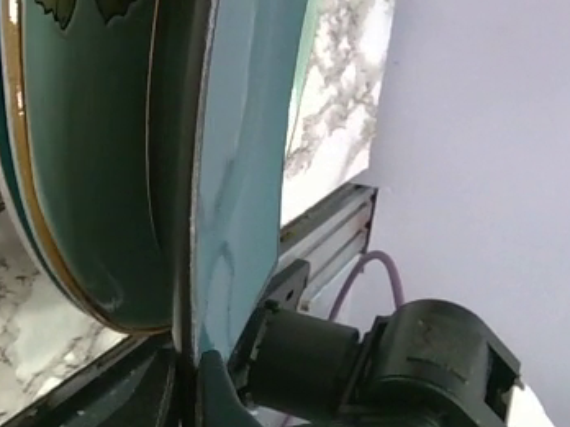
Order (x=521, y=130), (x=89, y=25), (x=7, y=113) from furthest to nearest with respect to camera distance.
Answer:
(x=521, y=130)
(x=89, y=25)
(x=7, y=113)

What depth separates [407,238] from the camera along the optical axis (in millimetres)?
672

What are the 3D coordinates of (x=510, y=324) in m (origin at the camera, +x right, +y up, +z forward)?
(0.224, -0.112, 0.656)

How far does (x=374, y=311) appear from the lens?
2.276 ft

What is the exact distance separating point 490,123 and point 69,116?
533 mm

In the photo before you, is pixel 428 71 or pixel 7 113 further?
pixel 428 71

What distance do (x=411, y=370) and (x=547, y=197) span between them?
355 millimetres

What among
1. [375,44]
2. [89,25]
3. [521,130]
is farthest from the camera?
[521,130]

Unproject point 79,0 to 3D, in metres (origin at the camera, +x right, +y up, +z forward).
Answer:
(-0.048, 0.049, 0.150)

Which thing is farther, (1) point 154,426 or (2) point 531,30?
(2) point 531,30

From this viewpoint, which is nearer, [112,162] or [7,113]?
[7,113]

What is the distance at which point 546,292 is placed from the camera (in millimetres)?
638

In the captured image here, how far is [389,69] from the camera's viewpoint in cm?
64.1

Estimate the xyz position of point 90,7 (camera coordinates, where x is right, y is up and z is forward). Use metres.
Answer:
(-0.046, 0.049, 0.154)

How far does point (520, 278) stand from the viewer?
25.33 inches

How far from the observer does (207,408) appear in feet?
0.334

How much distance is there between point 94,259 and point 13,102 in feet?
0.168

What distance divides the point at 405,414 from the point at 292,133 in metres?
0.178

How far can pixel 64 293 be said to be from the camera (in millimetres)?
163

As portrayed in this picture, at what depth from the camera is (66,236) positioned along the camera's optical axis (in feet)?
0.509

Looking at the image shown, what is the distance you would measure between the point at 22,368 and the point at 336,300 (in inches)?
17.24

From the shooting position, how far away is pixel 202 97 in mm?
111

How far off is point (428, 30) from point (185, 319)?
0.557 m
